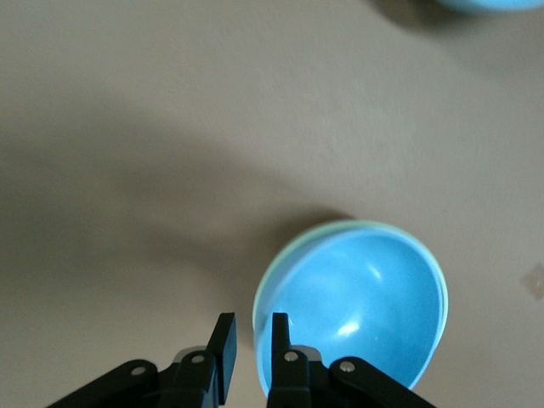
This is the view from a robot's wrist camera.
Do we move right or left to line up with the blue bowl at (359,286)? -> right
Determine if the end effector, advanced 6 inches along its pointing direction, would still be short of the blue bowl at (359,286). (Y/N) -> N
